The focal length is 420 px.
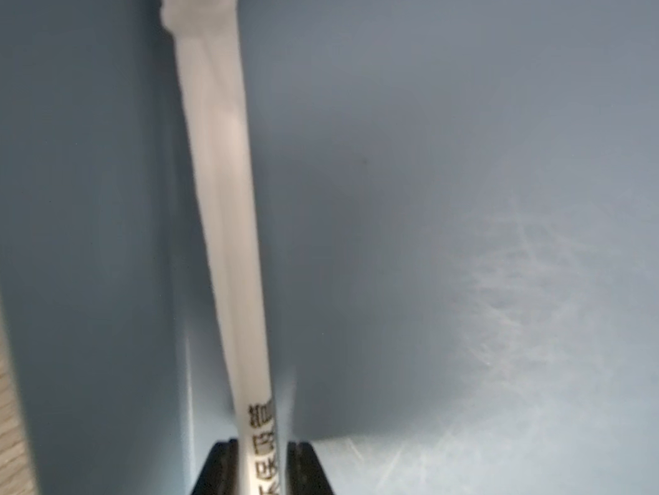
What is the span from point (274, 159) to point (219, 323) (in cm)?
3.7

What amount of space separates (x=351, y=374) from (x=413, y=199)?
38mm

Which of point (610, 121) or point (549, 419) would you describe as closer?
point (610, 121)

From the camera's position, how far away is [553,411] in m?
0.091

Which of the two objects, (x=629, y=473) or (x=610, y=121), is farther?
(x=629, y=473)

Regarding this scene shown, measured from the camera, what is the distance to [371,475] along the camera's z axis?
10.1 cm

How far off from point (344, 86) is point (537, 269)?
46mm

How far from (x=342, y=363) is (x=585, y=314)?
4.6 cm

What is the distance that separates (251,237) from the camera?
81mm

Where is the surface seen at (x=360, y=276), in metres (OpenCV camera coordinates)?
(0.005, 0.005, 0.085)

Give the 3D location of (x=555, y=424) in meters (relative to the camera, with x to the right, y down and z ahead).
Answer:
(0.044, 0.032, 0.092)

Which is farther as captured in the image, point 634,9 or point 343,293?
point 343,293

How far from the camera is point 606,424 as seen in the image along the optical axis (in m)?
0.092

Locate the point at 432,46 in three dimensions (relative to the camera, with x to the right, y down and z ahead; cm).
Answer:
(1.6, -3.0, 6.8)

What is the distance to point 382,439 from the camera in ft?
0.319

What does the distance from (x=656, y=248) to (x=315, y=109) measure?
0.062 m

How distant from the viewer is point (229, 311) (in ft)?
0.281

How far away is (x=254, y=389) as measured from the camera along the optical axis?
91 mm

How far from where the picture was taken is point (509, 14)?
2.58 inches

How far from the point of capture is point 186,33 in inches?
2.65
